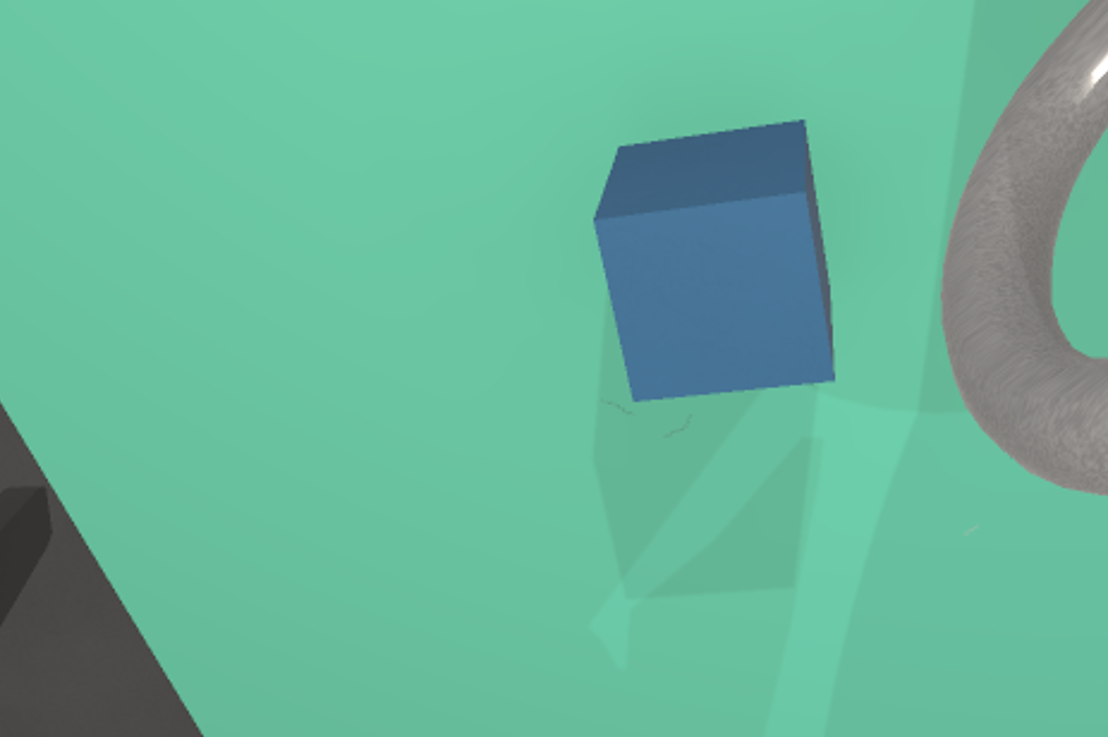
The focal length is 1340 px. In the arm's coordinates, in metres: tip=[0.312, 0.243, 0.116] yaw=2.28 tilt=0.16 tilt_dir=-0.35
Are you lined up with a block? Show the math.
Block: at (716, 264)
Spot straight below the gripper: (642, 282)
Offset right in the picture ≈ 0.008 m
Offset up in the picture ≈ 0.002 m
Picture right, in the arm's axes = (cos(yaw), sin(yaw)) = (cos(2.28), sin(2.28)) = (-0.651, 0.759)
Picture up, in the arm's axes = (-sin(yaw), cos(yaw)) = (-0.759, -0.651)
Move = offset right × picture right + offset up × picture up = 0.008 × (-0.651, 0.759) + 0.002 × (-0.759, -0.651) = (-0.007, 0.005) m
Goal = tip + move = (0.312, 0.243) + (-0.007, 0.005) = (0.305, 0.248) m
Length of the move = √((-0.007)² + 0.005²) = 0.009 m
Lined up (within 0.02 m)? 0.009 < 0.02, so yes
